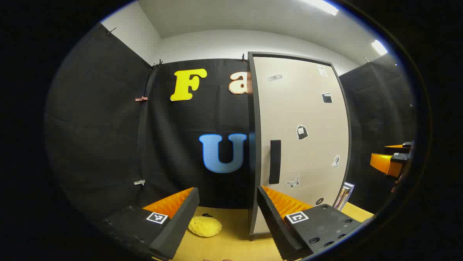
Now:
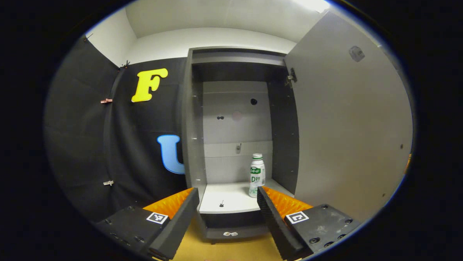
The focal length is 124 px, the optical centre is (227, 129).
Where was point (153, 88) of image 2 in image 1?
[193, 88]
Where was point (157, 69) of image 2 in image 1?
[195, 69]
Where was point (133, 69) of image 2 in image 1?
[168, 68]
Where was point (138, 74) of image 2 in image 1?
[176, 73]
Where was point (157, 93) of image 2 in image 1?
[198, 92]
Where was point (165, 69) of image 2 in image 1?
[203, 70]
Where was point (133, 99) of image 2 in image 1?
[172, 98]
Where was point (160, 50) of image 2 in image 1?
[194, 52]
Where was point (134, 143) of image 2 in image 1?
[172, 141]
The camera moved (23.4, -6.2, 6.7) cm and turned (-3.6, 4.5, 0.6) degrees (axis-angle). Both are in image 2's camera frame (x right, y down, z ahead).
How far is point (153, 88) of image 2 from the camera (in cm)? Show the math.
Match in image 1: (193, 88)
Lens distortion: too large to triangulate
Depth ~ 80.2 cm
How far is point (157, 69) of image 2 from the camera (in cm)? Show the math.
Match in image 1: (195, 69)
Lens distortion: too large to triangulate
Depth ~ 81.6 cm
